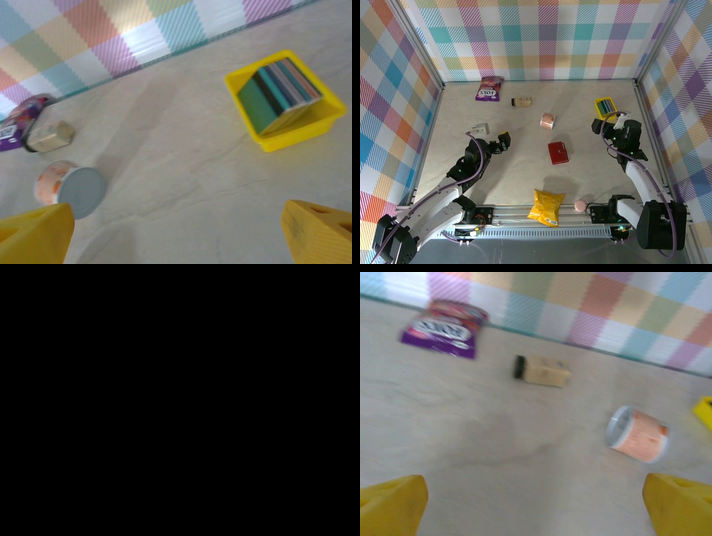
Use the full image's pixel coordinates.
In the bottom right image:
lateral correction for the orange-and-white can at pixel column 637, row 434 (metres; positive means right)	+0.156
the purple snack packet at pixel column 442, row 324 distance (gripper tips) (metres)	0.411
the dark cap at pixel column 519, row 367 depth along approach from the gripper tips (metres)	0.317
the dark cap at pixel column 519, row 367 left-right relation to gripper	left
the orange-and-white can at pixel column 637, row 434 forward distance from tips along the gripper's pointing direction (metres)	0.199
